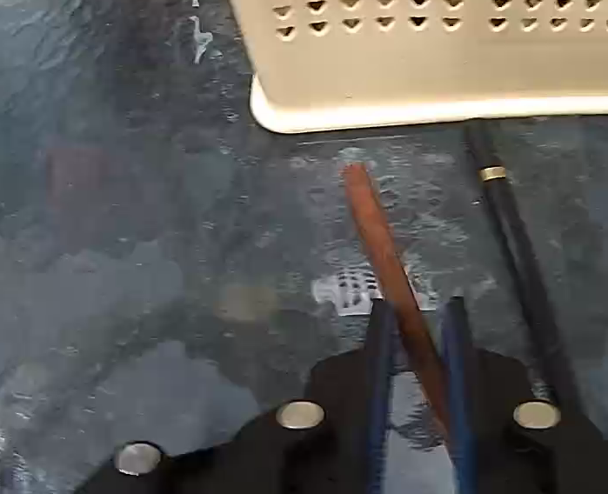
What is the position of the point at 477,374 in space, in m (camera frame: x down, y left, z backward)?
(0.023, -0.030, -0.090)

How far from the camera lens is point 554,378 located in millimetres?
116

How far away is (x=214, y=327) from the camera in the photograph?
5.58 inches

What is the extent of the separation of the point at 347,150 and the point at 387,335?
2.82 inches

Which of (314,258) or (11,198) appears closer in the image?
(314,258)

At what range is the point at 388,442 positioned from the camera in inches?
4.80

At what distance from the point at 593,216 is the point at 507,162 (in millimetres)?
31

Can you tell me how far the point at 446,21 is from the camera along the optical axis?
0.13 metres

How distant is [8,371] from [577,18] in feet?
0.64

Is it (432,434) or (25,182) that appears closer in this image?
(432,434)

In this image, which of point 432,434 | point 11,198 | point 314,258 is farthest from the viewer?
point 11,198

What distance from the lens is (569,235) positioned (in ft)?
0.45

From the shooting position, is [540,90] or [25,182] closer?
[540,90]

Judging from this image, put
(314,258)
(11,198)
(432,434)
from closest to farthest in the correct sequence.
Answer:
(432,434) < (314,258) < (11,198)

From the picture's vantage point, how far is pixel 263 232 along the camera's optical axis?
0.15 m

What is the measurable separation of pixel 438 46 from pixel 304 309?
0.262 ft

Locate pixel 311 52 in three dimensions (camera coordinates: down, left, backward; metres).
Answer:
(-0.053, -0.001, -0.140)

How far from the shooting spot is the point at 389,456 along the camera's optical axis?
120mm

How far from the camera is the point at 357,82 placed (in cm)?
14.9

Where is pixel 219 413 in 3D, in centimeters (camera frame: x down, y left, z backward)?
(4.2, 2.3, -13.1)

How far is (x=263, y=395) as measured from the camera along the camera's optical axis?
0.13 meters

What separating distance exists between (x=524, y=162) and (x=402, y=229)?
4.5 centimetres

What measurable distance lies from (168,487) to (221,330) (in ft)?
0.22
